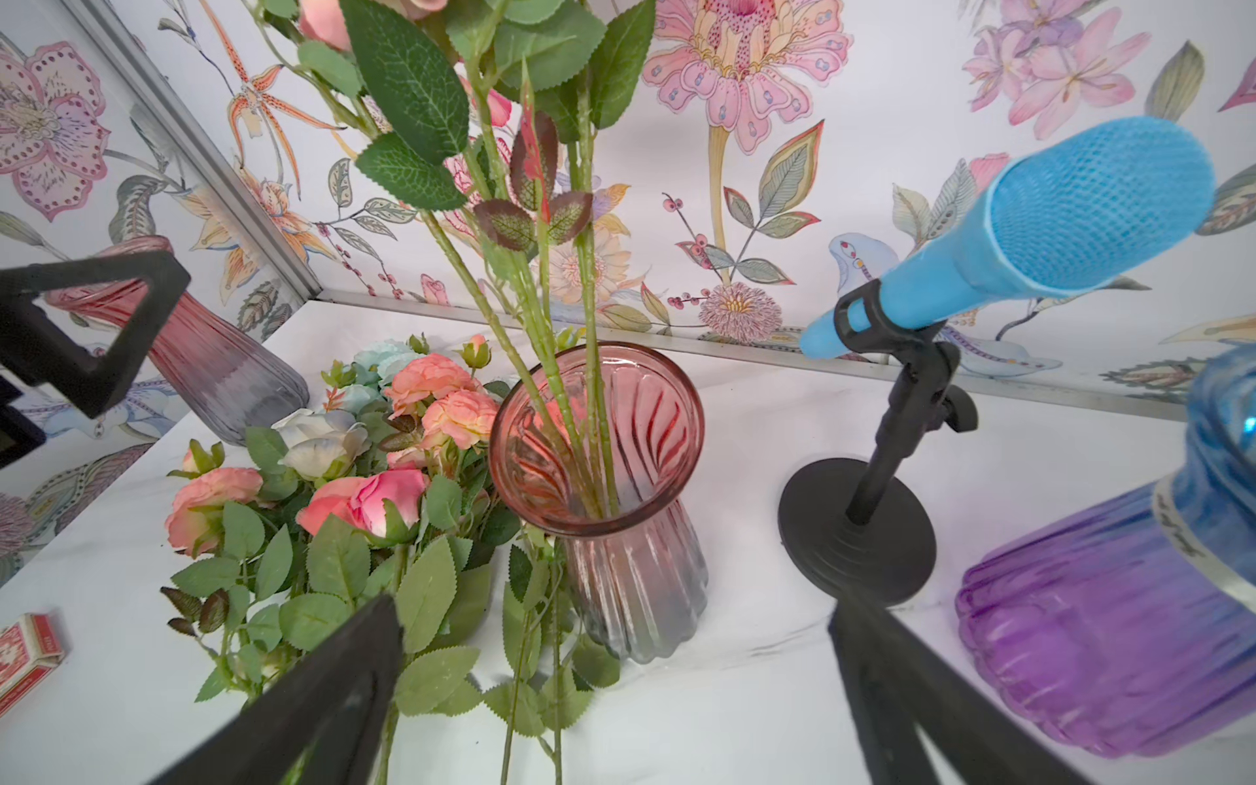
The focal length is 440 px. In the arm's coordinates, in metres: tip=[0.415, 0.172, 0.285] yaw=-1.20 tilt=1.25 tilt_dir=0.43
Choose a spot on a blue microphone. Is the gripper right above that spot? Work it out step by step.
Blue microphone: pixel (1092, 205)
Spot straight below the gripper: (680, 772)
Error right in the image ≈ 0.147 m
Error up in the image ≈ 0.096 m
Image right, in the arm's axes = (cos(yaw), sin(yaw)) = (cos(-1.20), sin(-1.20)) = (0.362, -0.932)
Image up, in the arm's axes = (-sin(yaw), cos(yaw)) = (0.932, 0.362)
Move = error right * image right + error up * image up = 0.147 * (0.362, -0.932) + 0.096 * (0.932, 0.362) = (0.143, -0.102) m
New position = tip + move = (0.415, 0.172) + (0.143, -0.102) = (0.558, 0.070) m
Distance to move = sqrt(0.143^2 + (-0.102)^2) = 0.176 m
Lined up (within 0.02 m)? 0.176 >= 0.02, so no
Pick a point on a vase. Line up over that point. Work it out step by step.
Vase: pixel (634, 554)
Spot straight below the gripper: (680, 772)
Error right in the image ≈ -0.009 m
Error up in the image ≈ 0.067 m
Image right, in the arm's axes = (cos(yaw), sin(yaw)) = (cos(-1.20), sin(-1.20)) = (0.362, -0.932)
Image up, in the arm's axes = (-sin(yaw), cos(yaw)) = (0.932, 0.362)
Move = error right * image right + error up * image up = -0.009 * (0.362, -0.932) + 0.067 * (0.932, 0.362) = (0.059, 0.033) m
New position = tip + move = (0.415, 0.172) + (0.059, 0.033) = (0.474, 0.205) m
Distance to move = sqrt(0.059^2 + 0.033^2) = 0.068 m
Lined up to begin with (within 0.02 m)? 0.068 >= 0.02, so no
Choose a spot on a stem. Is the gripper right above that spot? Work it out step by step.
Stem: pixel (717, 140)
Spot straight below the gripper: (680, 772)
Error right in the image ≈ 0.079 m
Error up in the image ≈ 0.371 m
Image right, in the arm's axes = (cos(yaw), sin(yaw)) = (cos(-1.20), sin(-1.20)) = (0.362, -0.932)
Image up, in the arm's axes = (-sin(yaw), cos(yaw)) = (0.932, 0.362)
Move = error right * image right + error up * image up = 0.079 * (0.362, -0.932) + 0.371 * (0.932, 0.362) = (0.374, 0.061) m
New position = tip + move = (0.415, 0.172) + (0.374, 0.061) = (0.789, 0.233) m
Distance to move = sqrt(0.374^2 + 0.061^2) = 0.379 m
Lined up (within 0.02 m)? 0.379 >= 0.02, so no
